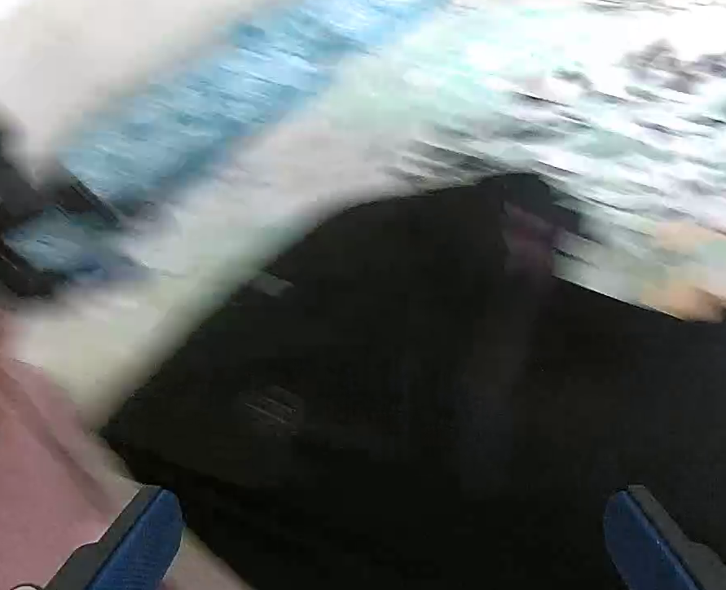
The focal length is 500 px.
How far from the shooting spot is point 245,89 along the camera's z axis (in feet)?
2.81

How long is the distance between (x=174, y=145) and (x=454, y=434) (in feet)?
2.49

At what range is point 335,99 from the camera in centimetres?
75.2

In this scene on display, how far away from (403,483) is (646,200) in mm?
229

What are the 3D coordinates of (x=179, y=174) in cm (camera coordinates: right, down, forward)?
(-30.2, -20.2, 77.3)

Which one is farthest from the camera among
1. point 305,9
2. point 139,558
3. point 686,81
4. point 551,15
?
point 305,9

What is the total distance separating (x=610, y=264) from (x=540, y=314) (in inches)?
2.36

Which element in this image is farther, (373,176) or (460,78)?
(460,78)

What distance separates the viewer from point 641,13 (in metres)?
0.52

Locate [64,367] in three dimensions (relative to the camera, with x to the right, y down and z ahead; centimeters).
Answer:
(-35.0, 7.6, 50.7)

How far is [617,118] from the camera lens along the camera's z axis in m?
0.37

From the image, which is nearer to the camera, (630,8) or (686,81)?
(686,81)

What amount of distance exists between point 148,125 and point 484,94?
0.61 m

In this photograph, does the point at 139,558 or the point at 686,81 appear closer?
the point at 139,558

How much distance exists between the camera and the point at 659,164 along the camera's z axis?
30.0 cm

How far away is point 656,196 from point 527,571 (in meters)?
0.24

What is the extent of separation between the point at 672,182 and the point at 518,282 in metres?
0.15

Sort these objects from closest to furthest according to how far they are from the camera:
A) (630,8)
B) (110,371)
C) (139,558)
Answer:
(139,558)
(110,371)
(630,8)

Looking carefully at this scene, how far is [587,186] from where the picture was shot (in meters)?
0.32

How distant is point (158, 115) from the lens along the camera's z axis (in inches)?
32.97

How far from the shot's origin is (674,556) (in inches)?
2.64

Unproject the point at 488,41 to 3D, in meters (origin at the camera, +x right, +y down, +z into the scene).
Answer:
(0.180, -0.383, 0.664)

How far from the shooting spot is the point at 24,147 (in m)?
0.81
